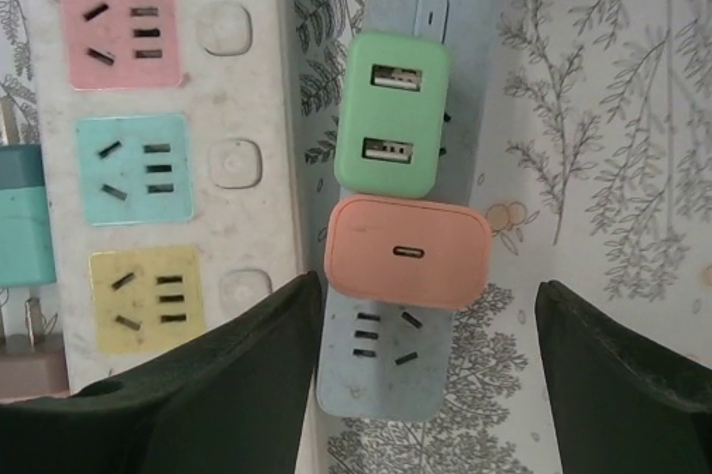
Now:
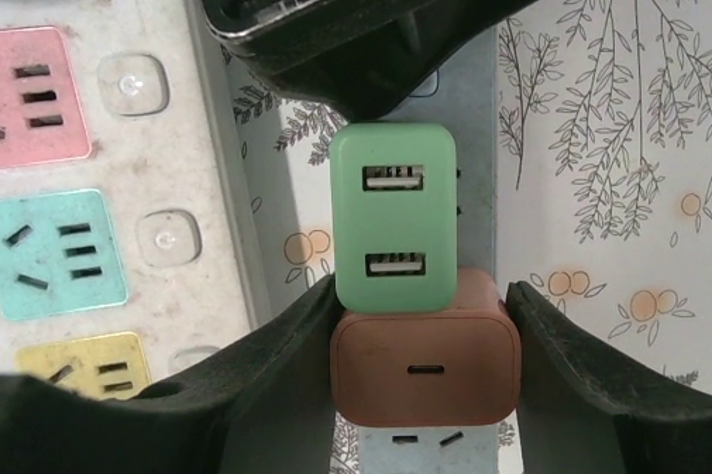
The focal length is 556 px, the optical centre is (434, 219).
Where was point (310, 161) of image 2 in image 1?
hidden
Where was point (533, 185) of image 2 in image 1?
[569, 242]
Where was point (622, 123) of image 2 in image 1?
[653, 195]
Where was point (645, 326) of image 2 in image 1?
hidden
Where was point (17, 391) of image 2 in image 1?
on the gripper
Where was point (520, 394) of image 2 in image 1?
on the gripper
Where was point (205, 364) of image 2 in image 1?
on the gripper
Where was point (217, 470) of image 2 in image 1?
on the gripper
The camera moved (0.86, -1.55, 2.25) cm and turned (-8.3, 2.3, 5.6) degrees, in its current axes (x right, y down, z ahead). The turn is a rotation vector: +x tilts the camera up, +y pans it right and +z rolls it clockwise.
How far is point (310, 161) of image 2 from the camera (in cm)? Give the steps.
Same point in image 1: hidden, so can't triangulate
Depth ≈ 18.6 cm
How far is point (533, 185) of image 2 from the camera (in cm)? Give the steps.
Same point in image 1: (569, 242)
Lens distortion: small
With the camera's turn undone = (569, 242) rotated by (8.3, -2.3, -5.6) degrees = (544, 149)
Disparity in y = 149 − 185 = -36 px
Pixels from centre = 149 − 219 = -70 px
Depth = (focal length × move down − pixels from centre × move ahead) / disparity = (556 × (-1.55) − (-70) × 2.25) / (-36) = (-861.8 − (-157.5)) / (-36) = -704.3 / (-36) = 19.6 cm
